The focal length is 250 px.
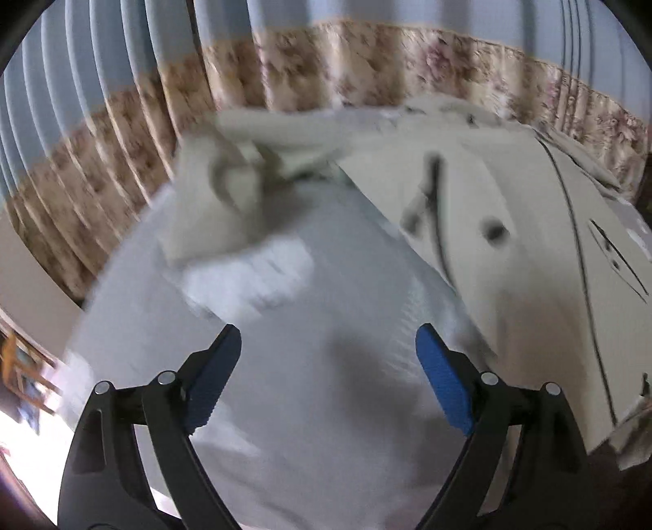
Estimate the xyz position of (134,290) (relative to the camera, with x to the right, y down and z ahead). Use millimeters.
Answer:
(-215, 32, 223)

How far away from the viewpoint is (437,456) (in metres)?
0.110

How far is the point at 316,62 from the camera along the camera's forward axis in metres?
0.524

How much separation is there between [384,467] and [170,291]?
9.42 inches

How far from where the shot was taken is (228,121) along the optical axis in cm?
27.6

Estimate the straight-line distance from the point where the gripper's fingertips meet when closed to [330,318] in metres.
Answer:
0.056

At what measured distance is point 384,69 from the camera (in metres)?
0.531

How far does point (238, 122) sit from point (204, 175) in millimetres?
121

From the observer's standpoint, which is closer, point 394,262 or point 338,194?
point 394,262

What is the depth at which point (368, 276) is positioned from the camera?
0.208m

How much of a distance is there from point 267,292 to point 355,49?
58.0cm

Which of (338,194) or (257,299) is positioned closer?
(257,299)

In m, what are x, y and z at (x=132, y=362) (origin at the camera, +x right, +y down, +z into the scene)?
(-0.178, 0.092, 0.167)

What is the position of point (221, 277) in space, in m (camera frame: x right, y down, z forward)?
(-0.098, 0.015, 0.224)

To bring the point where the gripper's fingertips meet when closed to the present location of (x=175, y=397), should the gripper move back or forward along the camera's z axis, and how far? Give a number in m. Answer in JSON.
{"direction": "back", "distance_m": 0.069}

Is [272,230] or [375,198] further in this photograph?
[272,230]

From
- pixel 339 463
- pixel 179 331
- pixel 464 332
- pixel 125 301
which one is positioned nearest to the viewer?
pixel 339 463

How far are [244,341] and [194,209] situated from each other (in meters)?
0.128

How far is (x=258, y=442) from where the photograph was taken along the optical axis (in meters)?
0.128

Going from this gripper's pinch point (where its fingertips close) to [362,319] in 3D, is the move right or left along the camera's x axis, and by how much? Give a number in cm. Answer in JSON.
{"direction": "right", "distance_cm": 2.8}

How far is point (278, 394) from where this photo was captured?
0.150 metres

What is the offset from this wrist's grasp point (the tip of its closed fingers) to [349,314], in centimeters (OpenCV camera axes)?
(1.8, 0.5, 5.6)

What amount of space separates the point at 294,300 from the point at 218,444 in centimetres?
12.8

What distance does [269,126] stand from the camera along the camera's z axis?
286 millimetres

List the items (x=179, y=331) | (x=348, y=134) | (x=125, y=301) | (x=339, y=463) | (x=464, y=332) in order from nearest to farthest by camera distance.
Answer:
(x=339, y=463), (x=464, y=332), (x=179, y=331), (x=125, y=301), (x=348, y=134)

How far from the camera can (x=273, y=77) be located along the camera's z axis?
487 mm

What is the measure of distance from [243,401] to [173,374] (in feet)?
0.326
